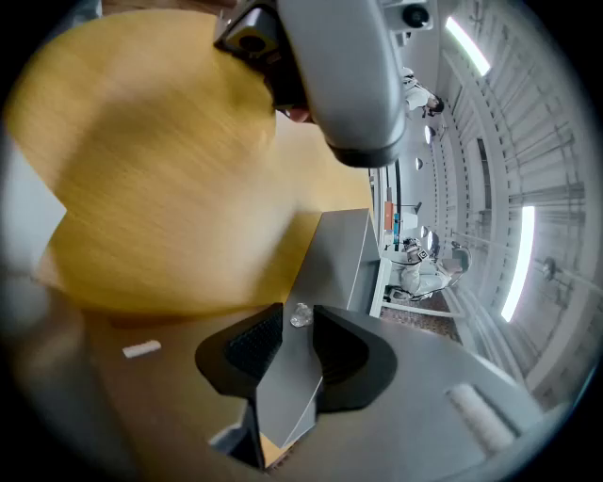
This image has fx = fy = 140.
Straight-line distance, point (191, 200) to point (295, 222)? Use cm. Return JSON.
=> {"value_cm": 9.3}
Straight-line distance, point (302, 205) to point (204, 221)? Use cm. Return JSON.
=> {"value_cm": 10.1}
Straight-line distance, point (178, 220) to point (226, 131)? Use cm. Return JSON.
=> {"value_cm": 6.2}
